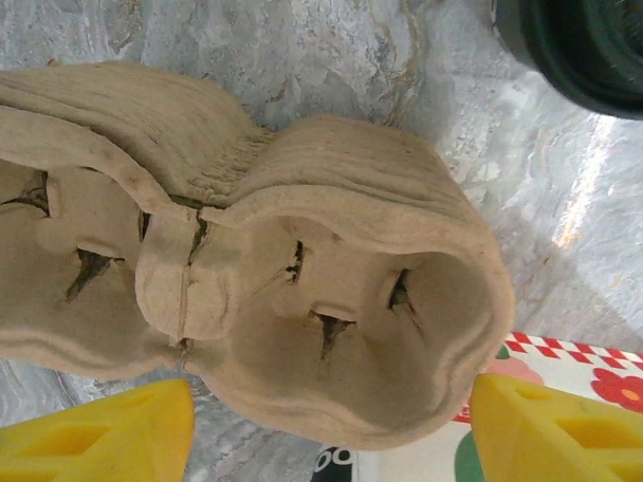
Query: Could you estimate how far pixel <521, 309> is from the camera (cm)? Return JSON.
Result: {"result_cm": 29.1}
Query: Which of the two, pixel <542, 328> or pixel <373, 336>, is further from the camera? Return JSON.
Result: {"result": "pixel <542, 328>"}
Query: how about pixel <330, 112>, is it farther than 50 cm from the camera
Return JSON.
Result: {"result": false}
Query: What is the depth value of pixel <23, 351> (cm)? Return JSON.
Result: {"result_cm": 16.6}
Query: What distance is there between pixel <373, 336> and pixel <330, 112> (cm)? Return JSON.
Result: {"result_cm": 13.7}
